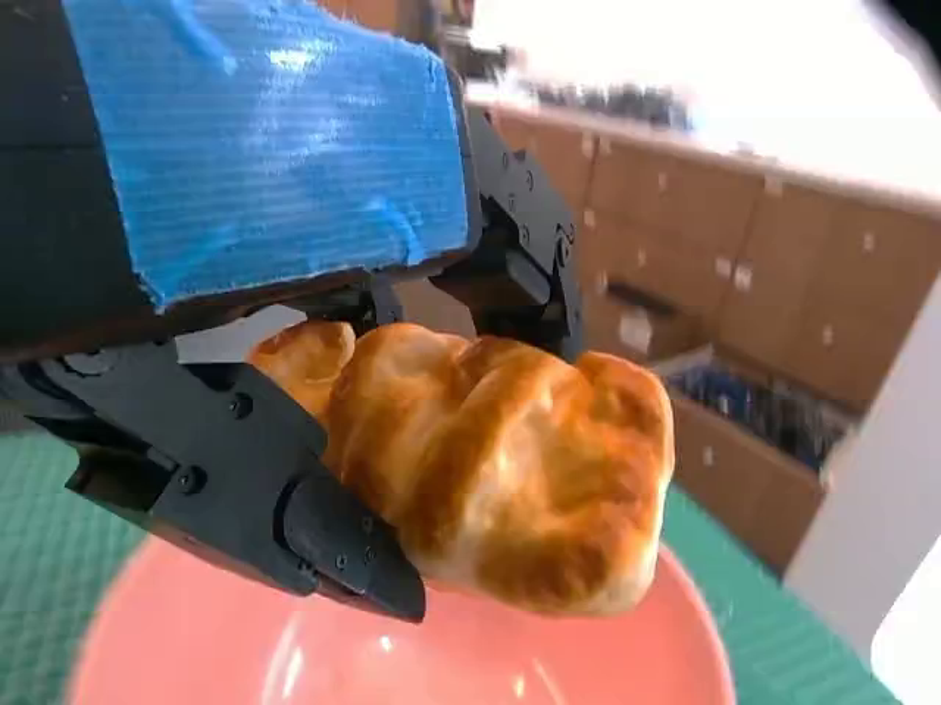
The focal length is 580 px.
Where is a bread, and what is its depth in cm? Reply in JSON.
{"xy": [500, 472], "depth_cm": 11.1}
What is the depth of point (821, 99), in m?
1.61
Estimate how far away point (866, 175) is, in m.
1.53
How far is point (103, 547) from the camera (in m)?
0.31
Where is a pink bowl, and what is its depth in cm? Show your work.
Pixel: (190, 648)
Edge pixels: (93, 622), (713, 622)
Apparent size = 713 − 93 = 620 px
Physical size ≈ 20.5 cm
Distance = focal length × physical size / apparent size = 580 × 20.5 / 620 = 19.2 cm
